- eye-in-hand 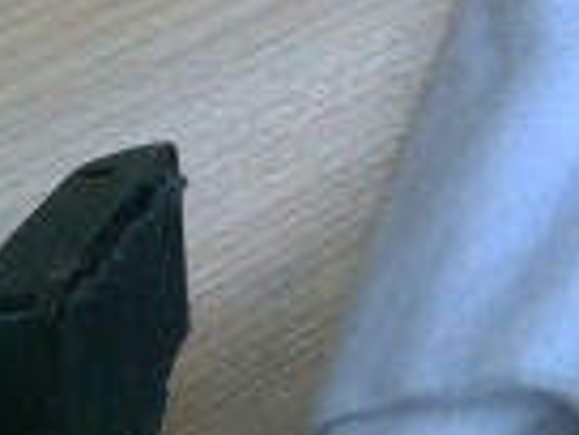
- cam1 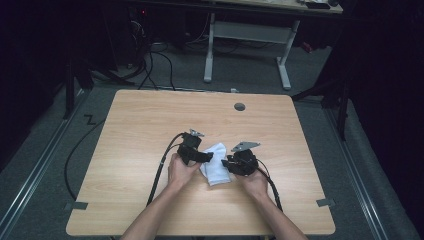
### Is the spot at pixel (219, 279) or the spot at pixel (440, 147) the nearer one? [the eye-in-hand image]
Between the spot at pixel (219, 279) and the spot at pixel (440, 147), the one more in the foreground is the spot at pixel (440, 147).

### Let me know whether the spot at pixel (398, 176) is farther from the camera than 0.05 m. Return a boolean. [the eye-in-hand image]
true

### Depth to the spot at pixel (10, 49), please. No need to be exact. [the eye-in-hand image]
From the lens, the spot at pixel (10, 49) is about 0.13 m away.

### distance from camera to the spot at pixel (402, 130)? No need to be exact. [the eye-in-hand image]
The range from the camera to the spot at pixel (402, 130) is 0.13 m.

